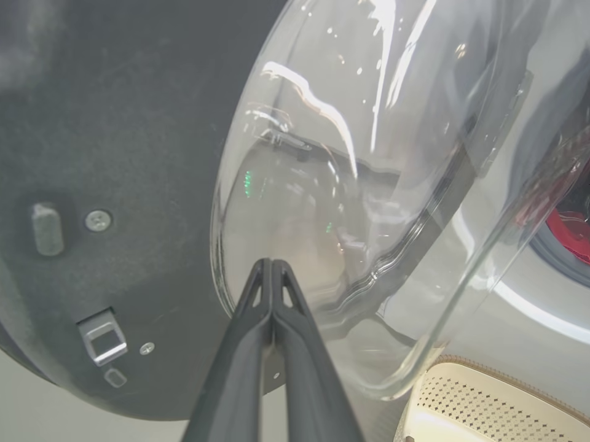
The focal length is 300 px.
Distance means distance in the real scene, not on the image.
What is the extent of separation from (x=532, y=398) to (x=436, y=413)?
0.435 feet

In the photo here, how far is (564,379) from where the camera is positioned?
45.3cm

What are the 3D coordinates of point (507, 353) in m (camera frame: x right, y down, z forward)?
(0.318, 0.199, 0.480)

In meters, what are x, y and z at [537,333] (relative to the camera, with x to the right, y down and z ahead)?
(0.332, 0.154, 0.440)

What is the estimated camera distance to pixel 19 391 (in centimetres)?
42.0

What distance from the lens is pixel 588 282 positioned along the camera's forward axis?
390 millimetres

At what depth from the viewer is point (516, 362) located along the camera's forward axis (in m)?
0.477

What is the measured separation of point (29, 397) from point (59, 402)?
50 mm

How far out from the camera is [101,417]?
41.6 centimetres

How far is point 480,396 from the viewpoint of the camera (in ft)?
1.509

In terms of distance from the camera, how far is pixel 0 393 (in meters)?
0.411

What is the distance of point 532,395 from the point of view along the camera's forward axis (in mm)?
422

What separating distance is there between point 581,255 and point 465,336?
197 mm

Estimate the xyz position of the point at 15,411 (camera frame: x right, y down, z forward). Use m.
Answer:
(-0.413, 0.284, 0.399)

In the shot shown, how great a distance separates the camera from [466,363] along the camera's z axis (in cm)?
44.4
